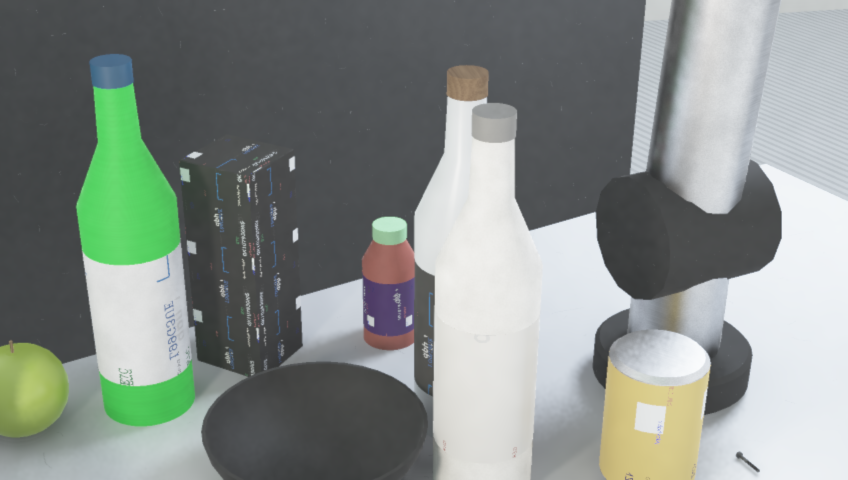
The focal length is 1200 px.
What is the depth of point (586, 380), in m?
1.054
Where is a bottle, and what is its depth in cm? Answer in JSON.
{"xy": [388, 287], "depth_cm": 106.6}
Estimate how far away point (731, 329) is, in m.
1.065
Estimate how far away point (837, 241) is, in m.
1.298
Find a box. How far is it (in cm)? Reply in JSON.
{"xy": [243, 253], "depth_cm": 99.6}
